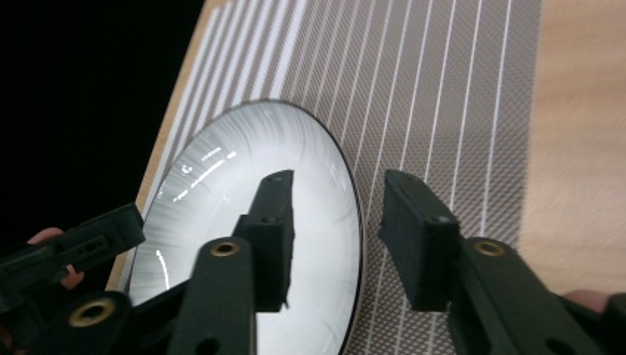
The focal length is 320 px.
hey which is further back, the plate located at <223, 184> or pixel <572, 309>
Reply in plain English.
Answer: The more distant is the plate located at <223, 184>.
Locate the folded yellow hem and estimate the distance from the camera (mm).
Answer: I'd need a view that shows the folded yellow hem, and this one doesn't.
